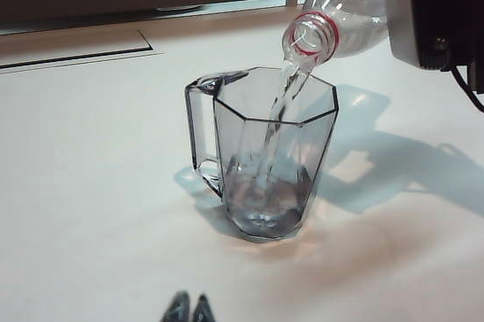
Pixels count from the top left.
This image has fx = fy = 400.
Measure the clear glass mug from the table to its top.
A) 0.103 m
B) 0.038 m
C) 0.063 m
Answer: A
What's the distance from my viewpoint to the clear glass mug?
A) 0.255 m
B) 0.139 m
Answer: A
